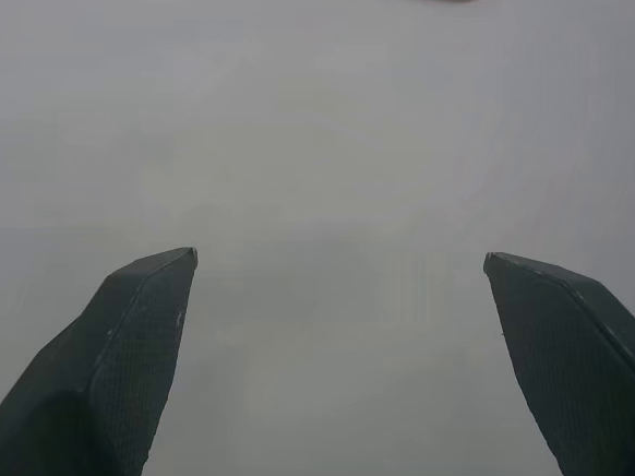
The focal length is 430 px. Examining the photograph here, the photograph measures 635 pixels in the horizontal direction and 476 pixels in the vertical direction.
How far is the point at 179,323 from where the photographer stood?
8.9 centimetres

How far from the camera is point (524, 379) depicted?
8.3 cm

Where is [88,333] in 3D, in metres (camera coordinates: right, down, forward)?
(-0.033, 0.014, 0.062)

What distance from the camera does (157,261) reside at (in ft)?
0.276

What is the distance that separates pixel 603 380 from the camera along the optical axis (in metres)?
0.063

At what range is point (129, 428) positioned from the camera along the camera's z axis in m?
0.065

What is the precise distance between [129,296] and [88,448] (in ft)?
0.072

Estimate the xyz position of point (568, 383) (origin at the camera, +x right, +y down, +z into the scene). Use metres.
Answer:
(0.041, 0.024, 0.070)

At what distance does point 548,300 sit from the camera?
0.250ft

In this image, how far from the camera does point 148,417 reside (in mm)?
71

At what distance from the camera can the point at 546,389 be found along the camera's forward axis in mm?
76

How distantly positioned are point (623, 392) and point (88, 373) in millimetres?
73

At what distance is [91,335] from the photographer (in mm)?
62

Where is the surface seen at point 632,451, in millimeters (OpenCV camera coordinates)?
(43, 29, 59)
